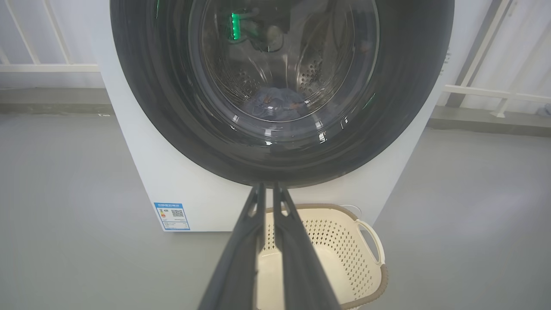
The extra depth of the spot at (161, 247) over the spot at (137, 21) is 263 mm.
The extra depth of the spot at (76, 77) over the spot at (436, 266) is 577 mm.
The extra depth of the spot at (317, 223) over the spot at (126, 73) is 222 mm.
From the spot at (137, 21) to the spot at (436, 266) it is 791 mm.
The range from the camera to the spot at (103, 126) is 1037 mm.
